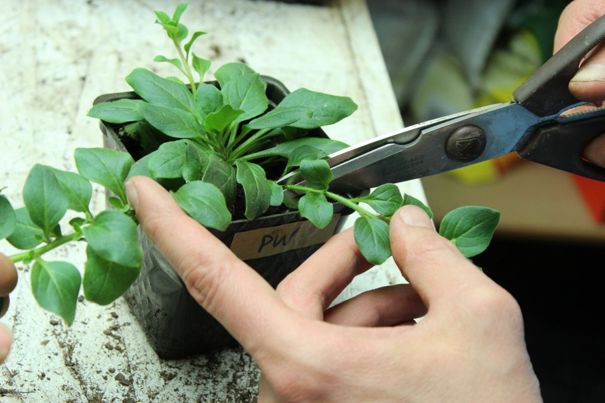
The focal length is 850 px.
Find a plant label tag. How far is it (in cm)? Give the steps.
Position in the image: (280, 238)
Opposite edges: (229, 248), (335, 227)
Size in pixels = √((335 - 229)² + (248 - 227)²) = 108 px
Actual size ≈ 4.2 cm
Distance from the camera = focal length · actual size / size in pixels = 850 · 4.2 / 108 = 33.1 cm
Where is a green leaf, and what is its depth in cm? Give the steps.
Position in the image: (298, 143)
Opposite edges: (246, 156), (345, 143)
Size in pixels = √((345 - 246)² + (156 - 143)²) = 100 px
Actual size ≈ 4.1 cm
Distance from the camera = focal length · actual size / size in pixels = 850 · 4.1 / 100 = 34.8 cm
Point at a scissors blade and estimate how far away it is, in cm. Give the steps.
Position in the image: (436, 150)
Opposite edges: (291, 182), (550, 117)
Size in pixels = √((550 - 291)² + (182 - 117)²) = 267 px
Actual size ≈ 11.0 cm
Distance from the camera = focal length · actual size / size in pixels = 850 · 11.0 / 267 = 35.0 cm
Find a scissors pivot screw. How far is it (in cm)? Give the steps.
Position in the image: (466, 143)
Opposite edges: (446, 153), (484, 133)
Size in pixels = √((484 - 446)² + (153 - 133)²) = 43 px
Actual size ≈ 1.8 cm
Distance from the camera = focal length · actual size / size in pixels = 850 · 1.8 / 43 = 35.6 cm
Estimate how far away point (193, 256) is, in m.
0.29
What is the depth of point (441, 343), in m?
0.29
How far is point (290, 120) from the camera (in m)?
0.33
